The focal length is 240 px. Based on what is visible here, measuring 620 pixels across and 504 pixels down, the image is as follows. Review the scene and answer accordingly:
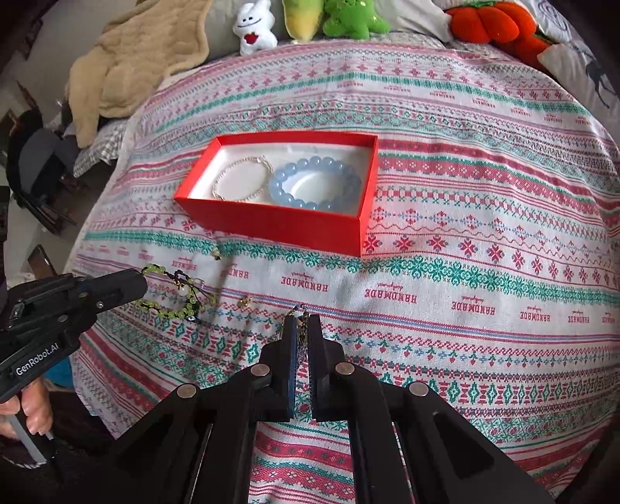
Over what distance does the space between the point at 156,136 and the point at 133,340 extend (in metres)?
0.42

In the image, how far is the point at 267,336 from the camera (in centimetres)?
18.9

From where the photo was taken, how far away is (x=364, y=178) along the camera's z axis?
0.18 m

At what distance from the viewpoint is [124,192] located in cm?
33.2

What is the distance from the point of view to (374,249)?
0.645 ft

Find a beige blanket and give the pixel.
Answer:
(132,66)

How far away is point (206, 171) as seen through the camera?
0.770 ft

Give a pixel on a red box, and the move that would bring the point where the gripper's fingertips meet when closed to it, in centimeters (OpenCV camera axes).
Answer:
[272, 223], offset (-2.7, -6.8, 6.4)

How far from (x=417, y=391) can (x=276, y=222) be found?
15.8 centimetres

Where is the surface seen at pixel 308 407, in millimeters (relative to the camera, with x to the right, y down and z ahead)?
(3, 101, 144)

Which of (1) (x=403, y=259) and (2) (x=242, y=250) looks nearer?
(1) (x=403, y=259)

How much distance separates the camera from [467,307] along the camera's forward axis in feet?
0.50

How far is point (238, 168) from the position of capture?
23.2 centimetres

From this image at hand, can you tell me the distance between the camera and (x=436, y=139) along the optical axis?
0.710 ft

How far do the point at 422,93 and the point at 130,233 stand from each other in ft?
1.54

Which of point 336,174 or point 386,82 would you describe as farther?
point 386,82

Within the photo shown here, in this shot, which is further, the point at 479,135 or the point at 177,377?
the point at 479,135

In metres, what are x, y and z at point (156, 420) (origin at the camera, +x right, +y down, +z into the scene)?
(-0.043, 0.046, 0.048)

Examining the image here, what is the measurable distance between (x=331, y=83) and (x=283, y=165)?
0.711 feet
